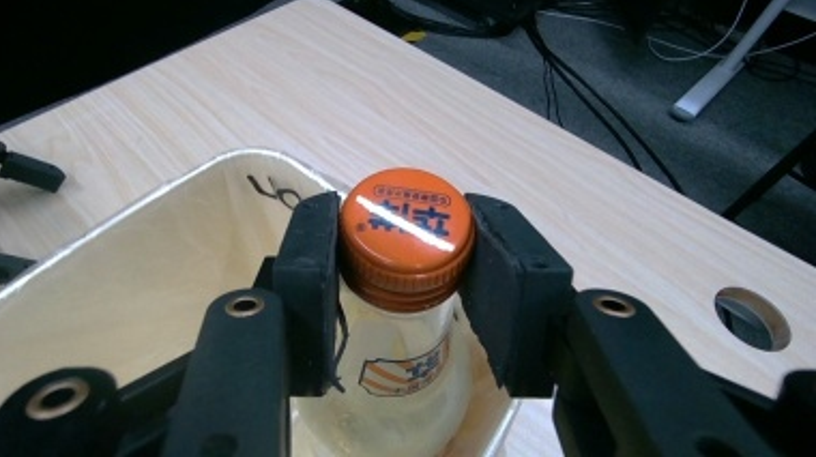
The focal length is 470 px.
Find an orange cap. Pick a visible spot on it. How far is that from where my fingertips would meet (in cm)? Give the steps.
Where the fingertips would meet: at (396, 226), depth ≈ 11.2 cm
Orange cap: at (406, 226), depth ≈ 9.1 cm
Ahead = object depth − fingertip depth = 9.1 − 11.2 = -2.1 cm
Right of the fingertips ≈ 0.0 cm
Down from the fingertips ≈ -0.1 cm
Straight-line distance = √(ahead² + right² + down²) = √((-2.1)² + 0.0² + (-0.1)²) = 2.1 cm
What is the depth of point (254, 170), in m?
0.220
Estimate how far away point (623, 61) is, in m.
1.643
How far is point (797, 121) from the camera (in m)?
1.485
